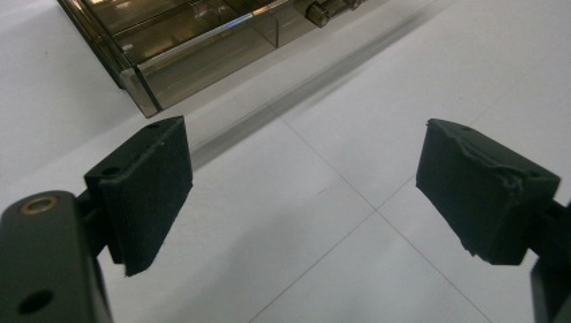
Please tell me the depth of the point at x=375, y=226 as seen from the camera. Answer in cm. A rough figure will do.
14cm.

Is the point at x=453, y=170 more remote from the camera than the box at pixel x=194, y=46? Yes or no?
No.

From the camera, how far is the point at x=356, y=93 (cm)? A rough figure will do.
19cm.

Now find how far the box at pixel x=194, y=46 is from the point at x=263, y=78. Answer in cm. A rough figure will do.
8cm.

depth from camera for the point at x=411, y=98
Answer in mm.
187mm.

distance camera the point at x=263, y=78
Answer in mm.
198mm.

